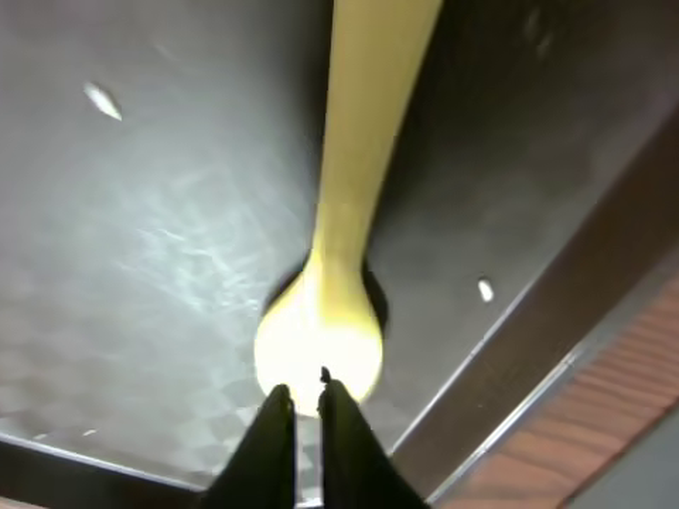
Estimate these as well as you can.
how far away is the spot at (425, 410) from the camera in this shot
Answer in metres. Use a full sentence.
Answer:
In camera coordinates, the spot at (425, 410) has a depth of 0.146 m.
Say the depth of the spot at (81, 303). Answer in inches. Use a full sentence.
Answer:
Seen from the camera, the spot at (81, 303) lies at a depth of 4.8 in.
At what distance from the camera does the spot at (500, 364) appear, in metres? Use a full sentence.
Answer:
The spot at (500, 364) appears at a camera distance of 0.131 m.
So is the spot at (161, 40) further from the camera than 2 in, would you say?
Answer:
yes
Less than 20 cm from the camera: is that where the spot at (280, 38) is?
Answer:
yes
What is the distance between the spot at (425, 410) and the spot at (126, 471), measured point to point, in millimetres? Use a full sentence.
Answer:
The estimated distance from the spot at (126, 471) to the spot at (425, 410) is 111 mm.
